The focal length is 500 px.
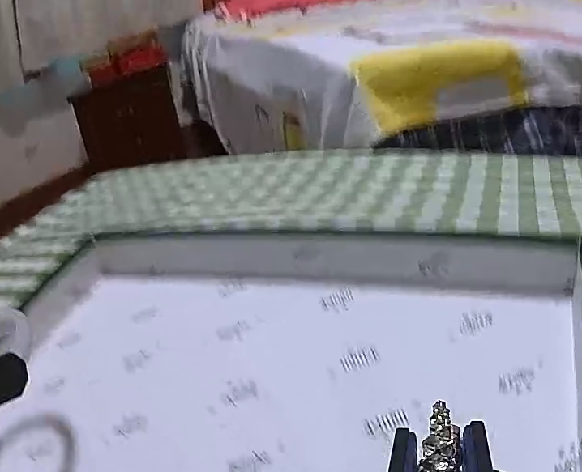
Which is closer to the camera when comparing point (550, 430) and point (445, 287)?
point (550, 430)

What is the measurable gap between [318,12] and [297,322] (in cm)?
165.7

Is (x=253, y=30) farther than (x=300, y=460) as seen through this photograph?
Yes

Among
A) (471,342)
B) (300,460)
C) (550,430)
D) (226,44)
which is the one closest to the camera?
(550,430)

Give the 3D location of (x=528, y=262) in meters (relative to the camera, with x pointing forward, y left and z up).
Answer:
(0.234, -0.121, -0.012)

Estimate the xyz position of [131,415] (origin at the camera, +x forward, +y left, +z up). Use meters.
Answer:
(0.234, 0.086, -0.085)

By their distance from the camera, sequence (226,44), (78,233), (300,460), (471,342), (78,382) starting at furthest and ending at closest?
1. (226,44)
2. (78,233)
3. (78,382)
4. (471,342)
5. (300,460)

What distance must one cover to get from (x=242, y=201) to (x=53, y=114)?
91.74 inches

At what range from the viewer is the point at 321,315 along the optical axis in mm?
265

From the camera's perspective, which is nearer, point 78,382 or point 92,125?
point 78,382

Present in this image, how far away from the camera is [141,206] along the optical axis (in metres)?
0.53

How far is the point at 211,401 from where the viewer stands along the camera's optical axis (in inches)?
9.00

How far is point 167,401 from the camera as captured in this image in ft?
0.78

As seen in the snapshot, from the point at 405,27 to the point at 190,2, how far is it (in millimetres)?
1839

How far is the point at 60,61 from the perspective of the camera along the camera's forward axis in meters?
2.15

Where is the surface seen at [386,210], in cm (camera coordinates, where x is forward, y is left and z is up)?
(38.4, -7.3, 2.0)

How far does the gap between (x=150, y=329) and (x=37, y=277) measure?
0.19 metres

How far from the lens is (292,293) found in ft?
0.94

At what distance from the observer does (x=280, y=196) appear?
18.08 inches

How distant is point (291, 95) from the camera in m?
0.73

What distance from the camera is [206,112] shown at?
1894mm

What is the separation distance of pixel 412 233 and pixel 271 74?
63.8 centimetres

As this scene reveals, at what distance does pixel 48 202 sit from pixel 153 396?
254.1 cm
